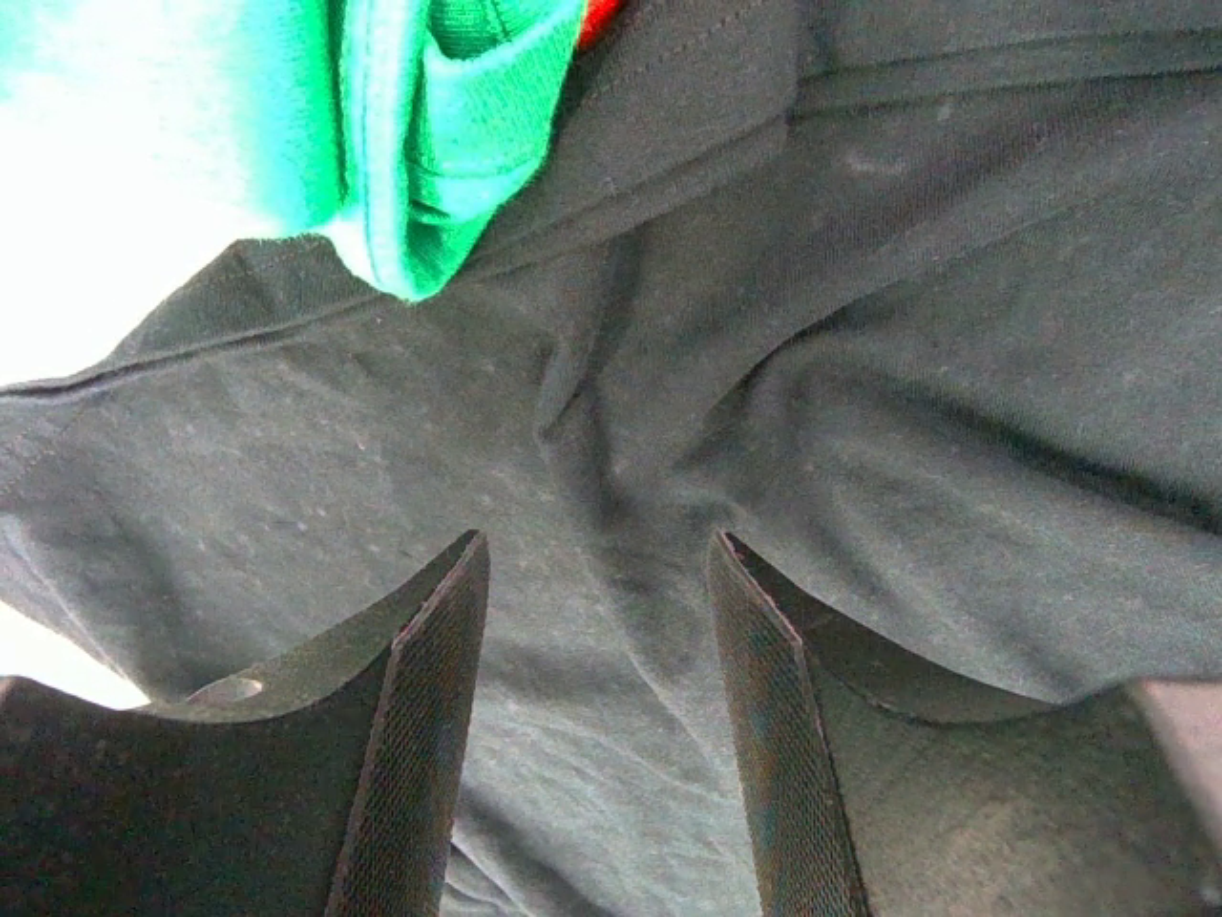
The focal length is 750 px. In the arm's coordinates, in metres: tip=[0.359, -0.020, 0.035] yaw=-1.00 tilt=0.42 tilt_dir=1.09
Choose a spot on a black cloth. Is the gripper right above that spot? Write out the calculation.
Black cloth: pixel (850, 287)
Going straight down, the gripper lands at: (612, 511)
Offset right in the image: about 0.042 m
Offset up in the image: about 0.051 m
Image right, in the arm's axes = (cos(yaw), sin(yaw)) = (cos(-1.00), sin(-1.00)) = (0.540, -0.841)
Image up, in the arm's axes = (-sin(yaw), cos(yaw)) = (0.841, 0.540)
Move = offset right * image right + offset up * image up = 0.042 * (0.540, -0.841) + 0.051 * (0.841, 0.540) = (0.066, -0.008) m
Target = tip + move = (0.359, -0.020) + (0.066, -0.008) = (0.425, -0.028) m
Length of the move = sqrt(0.066^2 + (-0.008)^2) = 0.066 m
Lined up (within 0.02 m)? 0.066 >= 0.02, so no
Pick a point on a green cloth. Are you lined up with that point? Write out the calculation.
Green cloth: pixel (379, 125)
Going straight down, the gripper lands at: (612, 511)
Offset right in the image: about -0.026 m
Offset up in the image: about 0.080 m
Image right, in the arm's axes = (cos(yaw), sin(yaw)) = (cos(-1.00), sin(-1.00)) = (0.540, -0.841)
Image up, in the arm's axes = (-sin(yaw), cos(yaw)) = (0.841, 0.540)
Move = offset right * image right + offset up * image up = -0.026 * (0.540, -0.841) + 0.080 * (0.841, 0.540) = (0.053, 0.065) m
Target = tip + move = (0.359, -0.020) + (0.053, 0.065) = (0.412, 0.045) m
Length of the move = sqrt(0.053^2 + 0.065^2) = 0.084 m
Lined up (within 0.02 m)? 0.084 >= 0.02, so no
